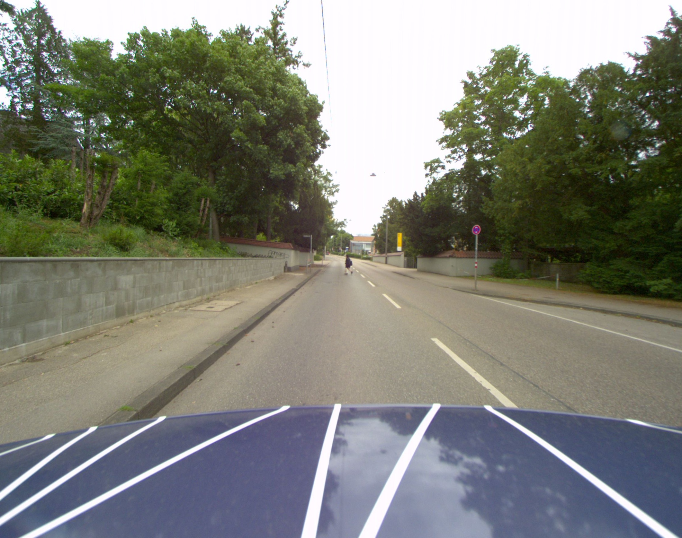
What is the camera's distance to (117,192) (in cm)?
956

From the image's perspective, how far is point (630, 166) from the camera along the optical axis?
1273 cm

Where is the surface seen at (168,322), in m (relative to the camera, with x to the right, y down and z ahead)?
(-3.69, 1.14, 6.25)

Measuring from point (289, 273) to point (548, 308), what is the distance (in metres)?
16.5

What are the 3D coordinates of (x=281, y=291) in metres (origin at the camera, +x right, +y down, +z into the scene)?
(-2.46, 0.93, 12.11)

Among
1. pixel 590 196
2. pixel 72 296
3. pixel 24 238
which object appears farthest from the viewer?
pixel 590 196

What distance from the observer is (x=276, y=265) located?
18.2m

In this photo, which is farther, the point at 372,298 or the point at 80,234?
the point at 372,298

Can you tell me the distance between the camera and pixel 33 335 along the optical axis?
3.74 metres

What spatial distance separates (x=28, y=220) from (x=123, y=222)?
2243mm

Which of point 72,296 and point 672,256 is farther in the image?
point 672,256

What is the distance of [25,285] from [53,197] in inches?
244

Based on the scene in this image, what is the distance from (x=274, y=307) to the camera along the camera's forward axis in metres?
8.65

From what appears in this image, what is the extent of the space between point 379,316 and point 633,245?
512 inches

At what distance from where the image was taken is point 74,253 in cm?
638

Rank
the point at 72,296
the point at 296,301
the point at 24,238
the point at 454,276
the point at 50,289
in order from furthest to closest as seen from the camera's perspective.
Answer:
the point at 454,276 > the point at 296,301 > the point at 24,238 > the point at 72,296 > the point at 50,289

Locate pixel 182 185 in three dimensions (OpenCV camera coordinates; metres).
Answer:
(-6.50, -3.40, 11.76)

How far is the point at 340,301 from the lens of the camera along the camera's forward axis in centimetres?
1037

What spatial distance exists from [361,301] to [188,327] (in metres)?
5.92

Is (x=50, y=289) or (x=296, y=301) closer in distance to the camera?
(x=50, y=289)

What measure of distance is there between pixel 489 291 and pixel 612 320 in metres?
5.42

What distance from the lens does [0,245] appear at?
506cm

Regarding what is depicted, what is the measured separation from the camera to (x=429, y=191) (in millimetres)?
22399
